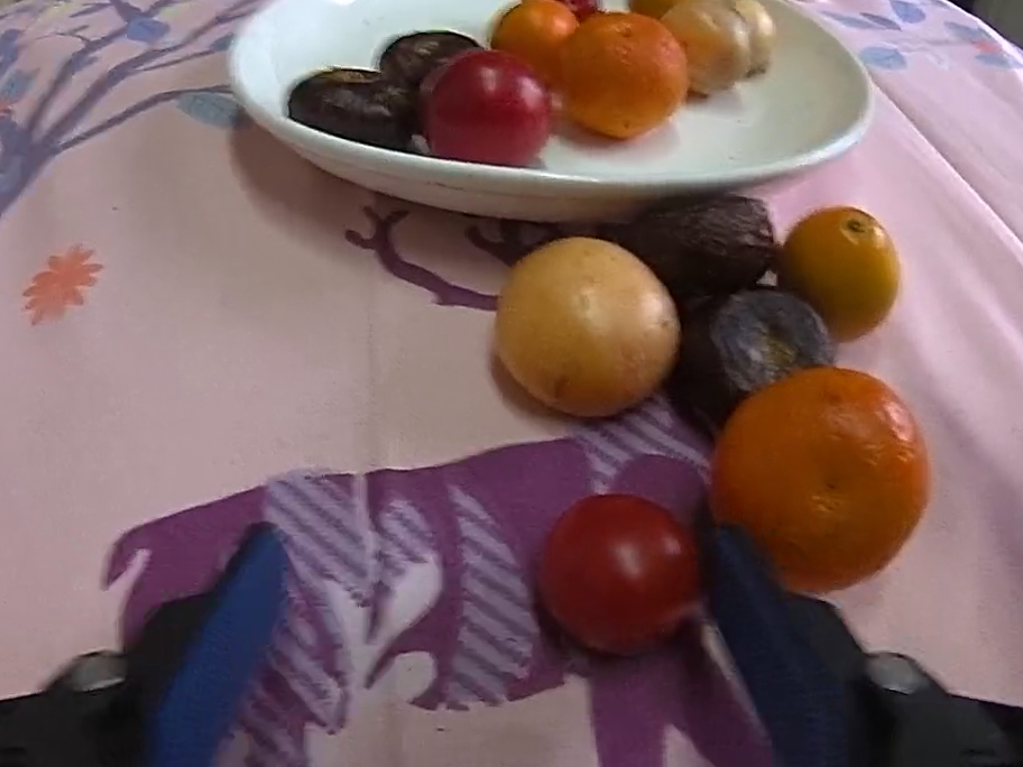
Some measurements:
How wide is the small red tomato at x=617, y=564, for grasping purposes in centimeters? 3.0 centimetres.
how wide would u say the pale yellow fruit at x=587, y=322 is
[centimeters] 4.3 centimetres.
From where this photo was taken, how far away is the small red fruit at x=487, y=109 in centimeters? 19.4 centimetres.
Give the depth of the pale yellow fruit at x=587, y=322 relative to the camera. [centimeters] 15.0 centimetres.
